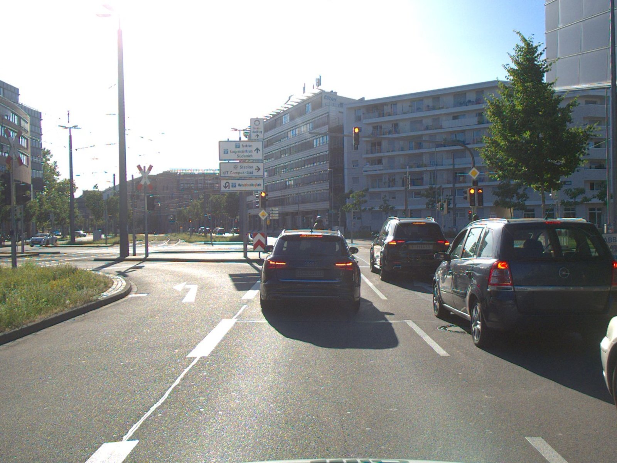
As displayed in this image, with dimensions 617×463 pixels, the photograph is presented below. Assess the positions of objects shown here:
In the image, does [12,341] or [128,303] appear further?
[128,303]

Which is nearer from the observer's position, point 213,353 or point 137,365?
point 137,365

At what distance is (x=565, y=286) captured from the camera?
23.2 feet

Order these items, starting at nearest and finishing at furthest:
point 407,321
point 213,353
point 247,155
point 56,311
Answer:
point 213,353
point 407,321
point 56,311
point 247,155

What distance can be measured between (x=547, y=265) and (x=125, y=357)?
513 centimetres

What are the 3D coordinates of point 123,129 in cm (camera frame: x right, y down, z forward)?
(-975, -514, 3316)

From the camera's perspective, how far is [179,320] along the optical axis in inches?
413

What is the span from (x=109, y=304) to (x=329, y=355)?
749 cm

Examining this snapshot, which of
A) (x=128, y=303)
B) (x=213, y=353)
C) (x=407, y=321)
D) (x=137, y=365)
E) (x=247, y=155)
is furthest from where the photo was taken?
(x=247, y=155)

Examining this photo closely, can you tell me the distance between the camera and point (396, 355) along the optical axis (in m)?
7.34

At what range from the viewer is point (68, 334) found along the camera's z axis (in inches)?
375

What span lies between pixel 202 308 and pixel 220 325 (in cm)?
224

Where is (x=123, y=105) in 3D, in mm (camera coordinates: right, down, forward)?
(-9785, -6350, 33200)

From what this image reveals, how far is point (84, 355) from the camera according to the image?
776 centimetres

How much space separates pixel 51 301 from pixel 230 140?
16982 mm

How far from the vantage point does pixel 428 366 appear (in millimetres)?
6850

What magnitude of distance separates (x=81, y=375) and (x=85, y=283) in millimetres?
9732

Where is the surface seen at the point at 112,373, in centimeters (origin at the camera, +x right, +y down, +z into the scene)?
(-212, 146, 680)

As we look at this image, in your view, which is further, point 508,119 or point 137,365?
point 508,119

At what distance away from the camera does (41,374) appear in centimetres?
678

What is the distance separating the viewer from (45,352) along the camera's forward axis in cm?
805

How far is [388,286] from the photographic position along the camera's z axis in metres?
16.1

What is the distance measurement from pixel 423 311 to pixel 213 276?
9.64 m
